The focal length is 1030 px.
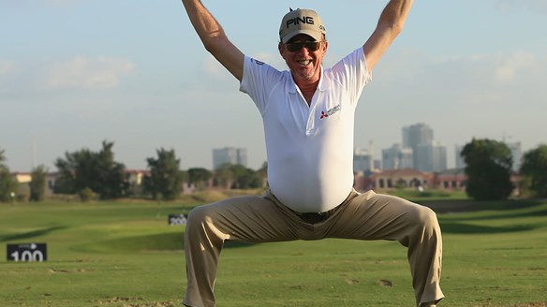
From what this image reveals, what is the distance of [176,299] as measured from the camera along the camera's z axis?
12.4 metres

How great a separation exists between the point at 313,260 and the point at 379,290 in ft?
24.6

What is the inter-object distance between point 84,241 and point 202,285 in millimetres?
34058

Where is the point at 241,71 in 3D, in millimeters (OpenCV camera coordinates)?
(-239, -607, 7648)

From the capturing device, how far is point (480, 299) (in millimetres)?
11600

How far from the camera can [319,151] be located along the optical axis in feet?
23.8

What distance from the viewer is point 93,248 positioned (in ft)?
119

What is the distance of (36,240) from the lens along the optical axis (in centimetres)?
4266

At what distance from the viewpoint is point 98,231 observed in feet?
149

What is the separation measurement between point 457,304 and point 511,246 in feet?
57.6

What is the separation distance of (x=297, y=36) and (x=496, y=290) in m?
6.17

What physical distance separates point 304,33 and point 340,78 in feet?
1.40

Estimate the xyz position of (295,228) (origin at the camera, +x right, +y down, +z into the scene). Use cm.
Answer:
(16, 55, 763)

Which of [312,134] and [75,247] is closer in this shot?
[312,134]

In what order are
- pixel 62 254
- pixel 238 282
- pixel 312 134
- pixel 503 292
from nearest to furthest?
pixel 312 134 → pixel 503 292 → pixel 238 282 → pixel 62 254

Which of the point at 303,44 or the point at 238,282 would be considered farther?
the point at 238,282

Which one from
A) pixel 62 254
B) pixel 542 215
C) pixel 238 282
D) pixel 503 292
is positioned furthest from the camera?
pixel 542 215

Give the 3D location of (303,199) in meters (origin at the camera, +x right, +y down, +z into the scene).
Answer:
(0.21, 0.33, 7.33)

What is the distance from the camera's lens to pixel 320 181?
728 centimetres

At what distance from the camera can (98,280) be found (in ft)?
53.6

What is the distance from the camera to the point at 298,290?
529 inches

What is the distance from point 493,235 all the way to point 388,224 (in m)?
34.7
